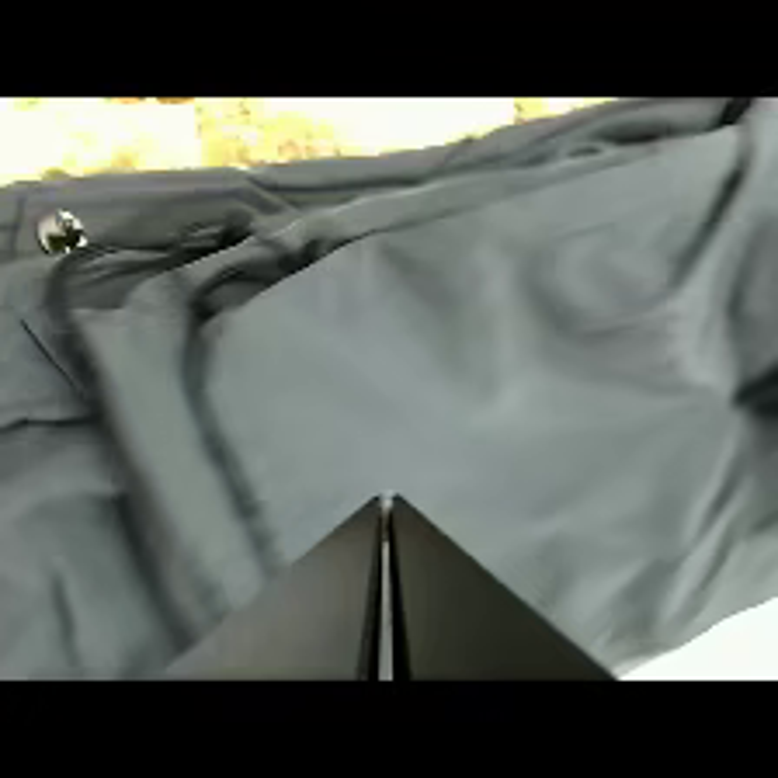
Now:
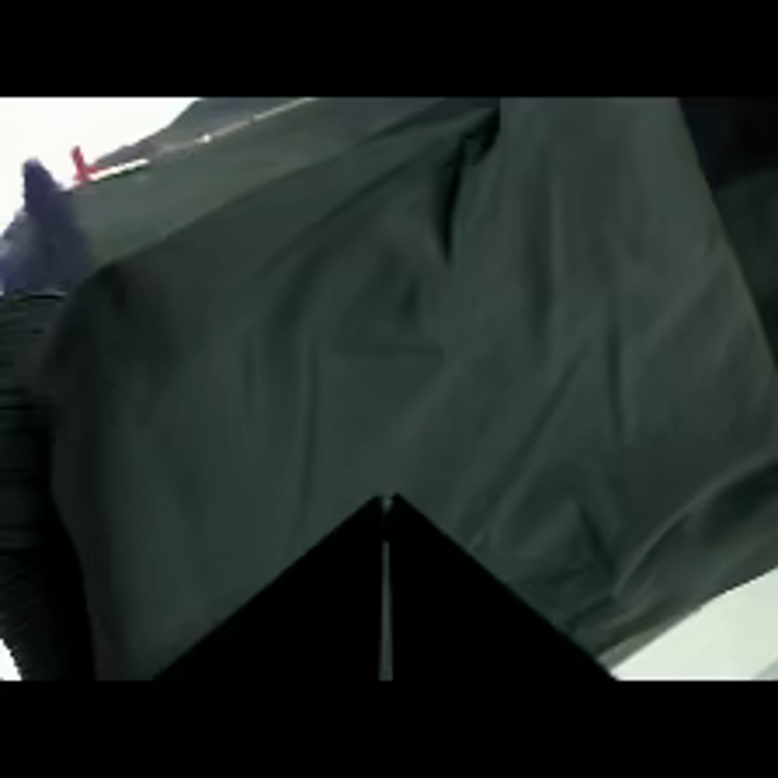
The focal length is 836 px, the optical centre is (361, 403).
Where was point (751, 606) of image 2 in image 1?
[772, 631]
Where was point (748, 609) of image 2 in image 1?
[768, 634]
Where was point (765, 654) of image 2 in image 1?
out of view
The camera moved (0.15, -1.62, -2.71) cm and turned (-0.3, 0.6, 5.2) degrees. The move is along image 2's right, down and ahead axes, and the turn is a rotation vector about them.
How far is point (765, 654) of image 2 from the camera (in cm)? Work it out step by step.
Match in image 1: out of view, so can't triangulate
Estimated depth ≈ 47.1 cm
